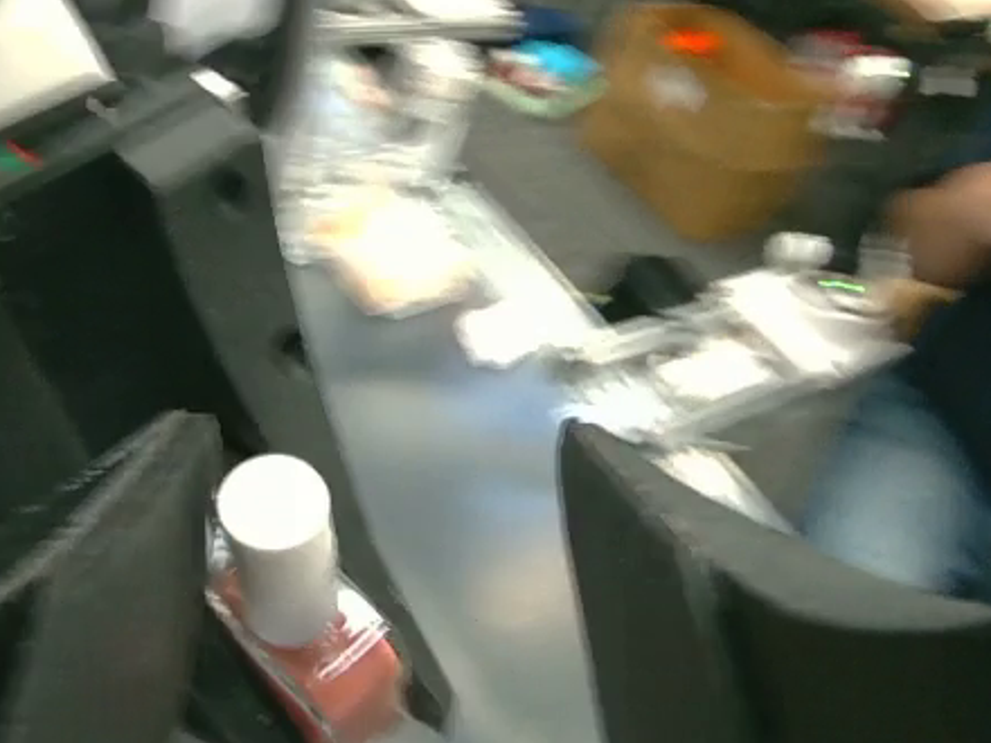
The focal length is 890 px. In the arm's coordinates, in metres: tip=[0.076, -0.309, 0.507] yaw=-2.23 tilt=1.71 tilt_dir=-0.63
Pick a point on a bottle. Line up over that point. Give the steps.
Bottle: pixel (309, 631)
Spot straight below the gripper: (362, 506)
Error right in the picture: about -0.008 m
Error up in the picture: about -0.027 m
Picture right, in the arm's axes = (cos(yaw), sin(yaw)) = (cos(-2.23), sin(-2.23)) = (-0.612, -0.790)
Picture up, in the arm's axes = (-sin(yaw), cos(yaw)) = (0.790, -0.612)
Move = error right * picture right + error up * picture up = -0.008 * (-0.612, -0.790) + (-0.027) * (0.790, -0.612) = (-0.016, 0.023) m
New position = tip + move = (0.076, -0.309) + (-0.016, 0.023) = (0.060, -0.286) m
Distance to move = sqrt((-0.016)^2 + 0.023^2) = 0.028 m
Already lined up (within 0.02 m)? 0.028 >= 0.02, so no
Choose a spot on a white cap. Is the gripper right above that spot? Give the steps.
White cap: pixel (275, 507)
Spot straight below the gripper: (362, 506)
Error right in the picture: about -0.017 m
Error up in the picture: about -0.021 m
Picture right, in the arm's axes = (cos(yaw), sin(yaw)) = (cos(-2.23), sin(-2.23)) = (-0.612, -0.790)
Picture up, in the arm's axes = (-sin(yaw), cos(yaw)) = (0.790, -0.612)
Move = error right * picture right + error up * picture up = -0.017 * (-0.612, -0.790) + (-0.021) * (0.790, -0.612) = (-0.006, 0.026) m
New position = tip + move = (0.076, -0.309) + (-0.006, 0.026) = (0.070, -0.283) m
Distance to move = sqrt((-0.006)^2 + 0.026^2) = 0.027 m
Lined up (within 0.02 m)? 0.027 >= 0.02, so no
